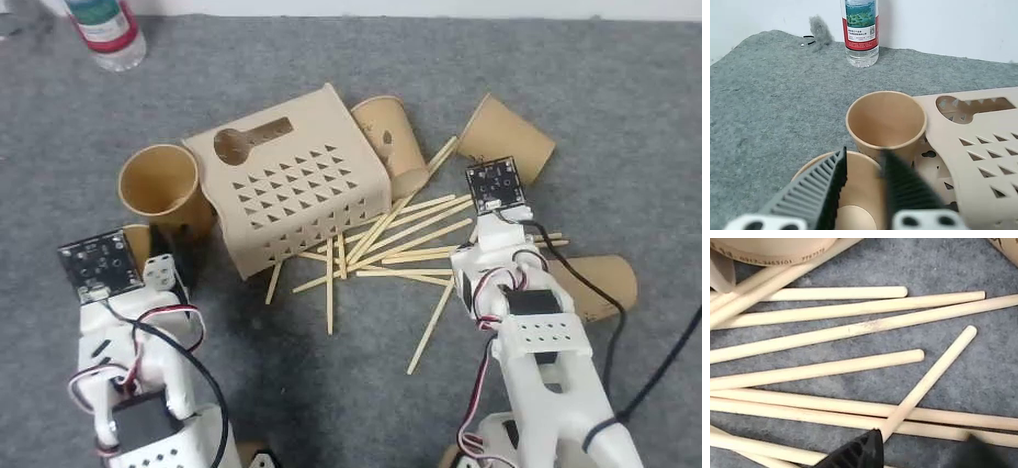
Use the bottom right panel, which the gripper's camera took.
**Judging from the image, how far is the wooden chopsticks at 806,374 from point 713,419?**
~4.4 cm

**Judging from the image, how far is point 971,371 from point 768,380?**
~9.2 cm

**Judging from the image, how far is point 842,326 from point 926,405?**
~5.4 cm

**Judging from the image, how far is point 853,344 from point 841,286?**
~3.0 cm

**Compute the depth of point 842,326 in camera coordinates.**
~17.4 cm

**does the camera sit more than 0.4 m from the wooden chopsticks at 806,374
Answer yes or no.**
no

